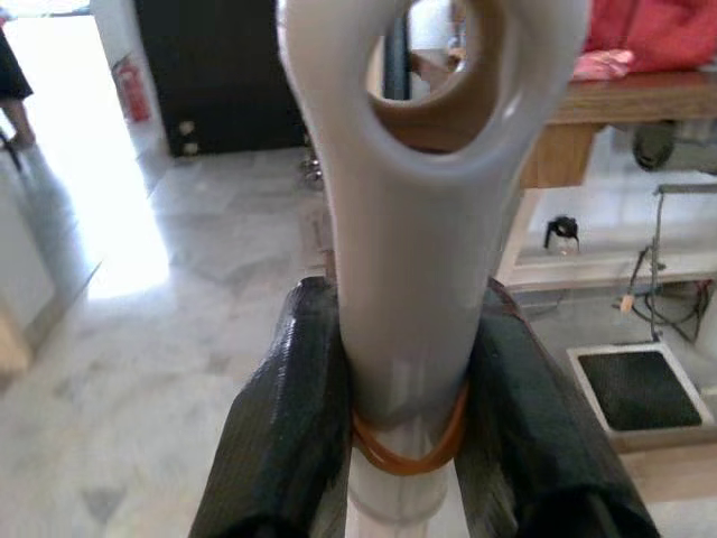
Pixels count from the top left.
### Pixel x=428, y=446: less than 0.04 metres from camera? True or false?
false

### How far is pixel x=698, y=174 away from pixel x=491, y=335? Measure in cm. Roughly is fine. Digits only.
123

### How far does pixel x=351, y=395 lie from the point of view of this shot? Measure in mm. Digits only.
69

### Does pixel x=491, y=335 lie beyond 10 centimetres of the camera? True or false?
false

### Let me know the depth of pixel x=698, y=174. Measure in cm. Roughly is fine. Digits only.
103

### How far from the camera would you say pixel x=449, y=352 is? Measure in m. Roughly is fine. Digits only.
0.07

